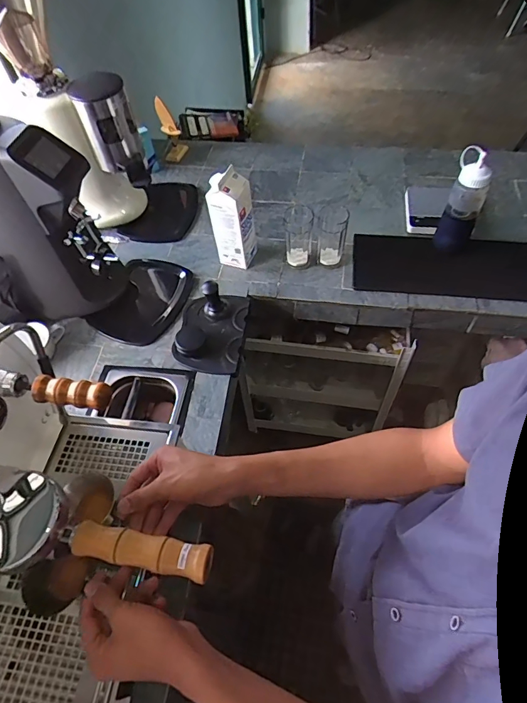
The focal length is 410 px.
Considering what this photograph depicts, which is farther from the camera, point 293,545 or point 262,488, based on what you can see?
point 293,545

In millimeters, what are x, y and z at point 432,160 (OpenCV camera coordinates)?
(486, -549, 1185)

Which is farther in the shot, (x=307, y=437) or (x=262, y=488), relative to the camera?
(x=307, y=437)

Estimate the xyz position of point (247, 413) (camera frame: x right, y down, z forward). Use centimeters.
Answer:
(-6.1, 23.8, 157.3)

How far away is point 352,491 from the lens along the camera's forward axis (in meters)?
0.521

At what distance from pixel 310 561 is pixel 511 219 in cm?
117.8

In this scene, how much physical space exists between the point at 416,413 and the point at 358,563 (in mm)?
1259

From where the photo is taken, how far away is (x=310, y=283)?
975 mm

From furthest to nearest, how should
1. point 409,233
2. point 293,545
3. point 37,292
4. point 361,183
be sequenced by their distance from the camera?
point 293,545 → point 361,183 → point 409,233 → point 37,292

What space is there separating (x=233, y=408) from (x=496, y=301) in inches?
38.05

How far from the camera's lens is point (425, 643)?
1.234 feet

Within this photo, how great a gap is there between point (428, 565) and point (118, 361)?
69.3 centimetres

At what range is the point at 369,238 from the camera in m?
1.027

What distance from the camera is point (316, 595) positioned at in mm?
1344

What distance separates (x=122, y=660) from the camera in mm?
389

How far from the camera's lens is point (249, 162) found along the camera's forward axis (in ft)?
4.075

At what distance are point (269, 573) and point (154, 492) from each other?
40.92 inches

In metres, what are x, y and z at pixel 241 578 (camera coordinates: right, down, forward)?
(-0.071, 0.726, 1.320)

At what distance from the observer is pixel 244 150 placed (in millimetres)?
1269

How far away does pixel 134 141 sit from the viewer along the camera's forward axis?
95.7 centimetres

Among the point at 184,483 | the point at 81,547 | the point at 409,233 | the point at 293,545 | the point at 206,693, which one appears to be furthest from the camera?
the point at 293,545

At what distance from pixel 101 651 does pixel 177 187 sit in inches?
43.39

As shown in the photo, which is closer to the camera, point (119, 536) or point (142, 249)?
point (119, 536)
